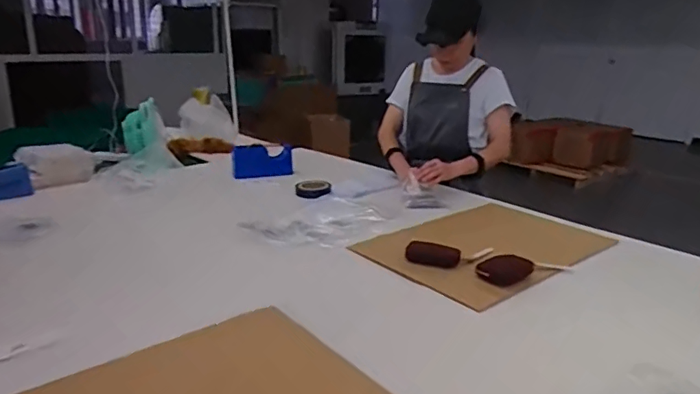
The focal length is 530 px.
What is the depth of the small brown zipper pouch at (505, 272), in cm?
111.5
